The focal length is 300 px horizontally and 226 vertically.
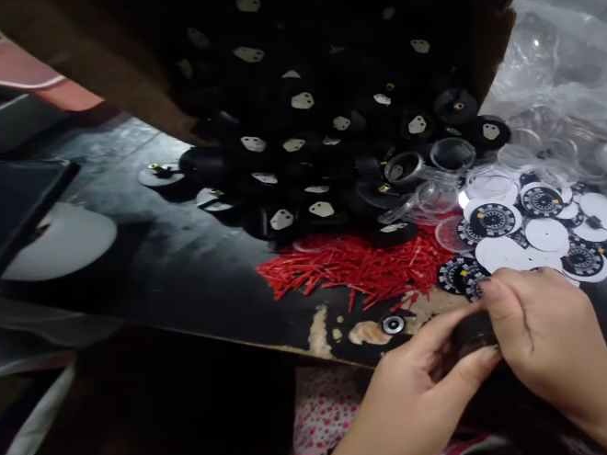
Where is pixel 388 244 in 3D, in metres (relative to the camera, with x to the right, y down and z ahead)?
(0.071, 0.024, 0.282)

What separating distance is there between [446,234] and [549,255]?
0.349 feet

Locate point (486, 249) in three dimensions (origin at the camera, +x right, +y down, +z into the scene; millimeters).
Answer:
(157, 34, 249)

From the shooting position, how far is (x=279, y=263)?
331 millimetres

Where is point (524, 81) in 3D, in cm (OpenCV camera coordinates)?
(22.8, -22.7, 25.4)

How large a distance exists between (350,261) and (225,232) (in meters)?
0.141

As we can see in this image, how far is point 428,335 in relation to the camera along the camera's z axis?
0.192 meters

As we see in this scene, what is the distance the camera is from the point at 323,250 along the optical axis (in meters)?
0.309

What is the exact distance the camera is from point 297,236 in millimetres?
324

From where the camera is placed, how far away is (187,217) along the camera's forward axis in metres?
0.399

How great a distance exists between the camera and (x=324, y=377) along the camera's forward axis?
0.374 m

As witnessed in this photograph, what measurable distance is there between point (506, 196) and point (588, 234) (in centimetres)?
10.4

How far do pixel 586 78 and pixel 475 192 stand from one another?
0.259 metres

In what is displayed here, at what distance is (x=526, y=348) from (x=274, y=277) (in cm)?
23.1

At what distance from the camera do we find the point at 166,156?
405 millimetres

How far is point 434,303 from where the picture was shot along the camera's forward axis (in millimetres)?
265

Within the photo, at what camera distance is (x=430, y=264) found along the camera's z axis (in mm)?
267

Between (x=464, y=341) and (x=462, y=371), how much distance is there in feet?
0.090
